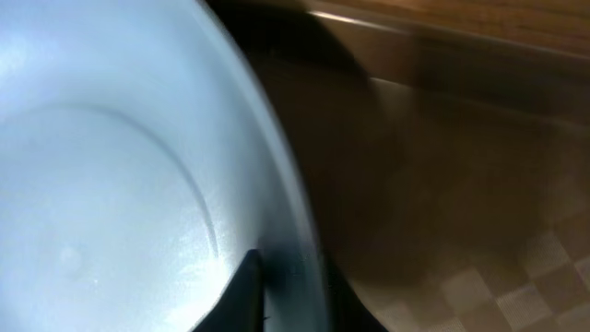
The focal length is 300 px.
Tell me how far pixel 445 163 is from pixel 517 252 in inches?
1.43

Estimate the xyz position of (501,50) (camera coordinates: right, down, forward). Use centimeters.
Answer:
(5.9, -3.2, 8.4)

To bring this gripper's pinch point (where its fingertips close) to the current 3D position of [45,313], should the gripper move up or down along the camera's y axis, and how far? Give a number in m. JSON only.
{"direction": "down", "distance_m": 0.022}

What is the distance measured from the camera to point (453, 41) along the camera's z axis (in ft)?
0.281

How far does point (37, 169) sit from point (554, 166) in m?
0.179

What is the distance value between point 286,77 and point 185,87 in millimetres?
34

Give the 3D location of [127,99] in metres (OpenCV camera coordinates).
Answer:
(-0.058, -0.023, 0.105)

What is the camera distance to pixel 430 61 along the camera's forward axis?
91 millimetres

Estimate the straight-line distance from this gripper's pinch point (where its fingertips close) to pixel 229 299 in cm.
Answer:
3.6

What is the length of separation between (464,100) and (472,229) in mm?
42

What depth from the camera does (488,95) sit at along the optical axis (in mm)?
92

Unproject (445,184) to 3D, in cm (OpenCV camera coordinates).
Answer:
(5.0, 0.7, 9.7)

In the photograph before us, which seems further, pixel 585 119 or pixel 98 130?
pixel 98 130

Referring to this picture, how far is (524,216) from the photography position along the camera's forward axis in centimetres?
9.4

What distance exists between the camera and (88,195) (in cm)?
10.9

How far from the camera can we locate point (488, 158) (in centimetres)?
9.5

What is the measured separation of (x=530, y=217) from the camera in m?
0.094

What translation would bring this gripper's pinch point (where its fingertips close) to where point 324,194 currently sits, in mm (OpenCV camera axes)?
(11, -25, 8)

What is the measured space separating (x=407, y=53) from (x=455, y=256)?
0.067 m

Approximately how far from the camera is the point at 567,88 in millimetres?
85

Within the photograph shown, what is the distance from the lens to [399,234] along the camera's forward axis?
0.100 meters

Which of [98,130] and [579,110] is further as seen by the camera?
[98,130]

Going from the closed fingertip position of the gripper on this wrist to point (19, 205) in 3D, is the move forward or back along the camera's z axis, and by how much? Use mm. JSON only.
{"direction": "forward", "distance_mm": 18}

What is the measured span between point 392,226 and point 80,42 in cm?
12.5
